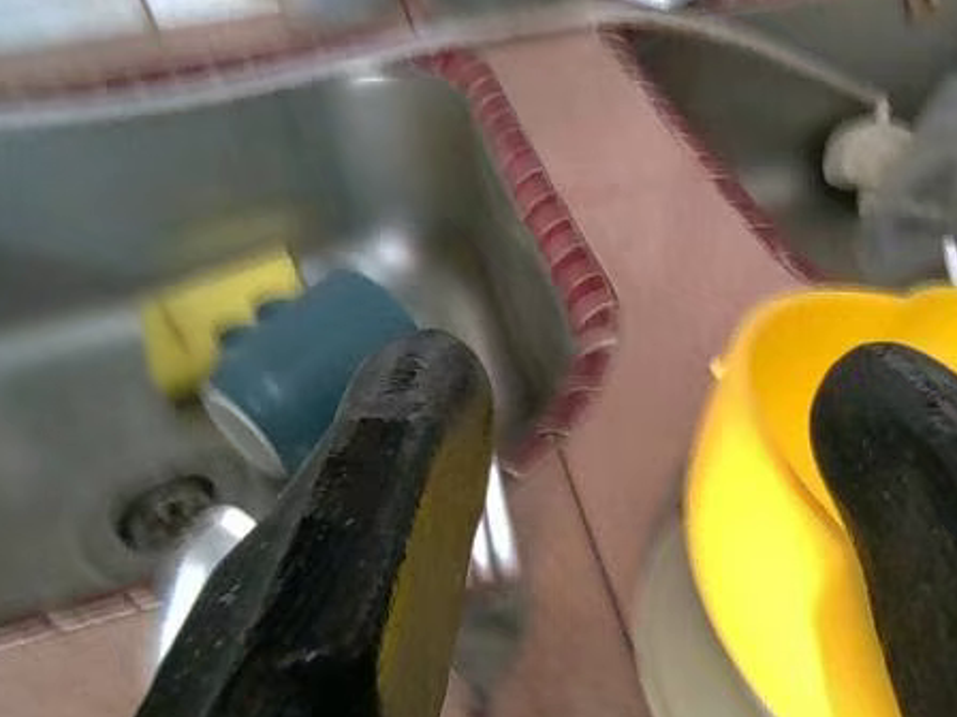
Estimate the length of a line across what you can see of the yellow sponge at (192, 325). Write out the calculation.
True size ~ 9.8 cm
Edges: (149, 370), (265, 251)
Apparent size = sqrt((265 - 149)**2 + (370 - 251)**2) = 166 px
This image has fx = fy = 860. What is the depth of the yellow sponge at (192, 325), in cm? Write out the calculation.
Depth = focal length * true size / apparent size = 860 * 9.8 / 166 = 50.8 cm
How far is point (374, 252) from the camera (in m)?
0.55
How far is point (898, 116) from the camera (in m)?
0.61
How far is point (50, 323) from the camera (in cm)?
51.5
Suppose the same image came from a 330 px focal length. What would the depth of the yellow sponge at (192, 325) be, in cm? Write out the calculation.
Depth = focal length * true size / apparent size = 330 * 9.8 / 166 = 19.5 cm
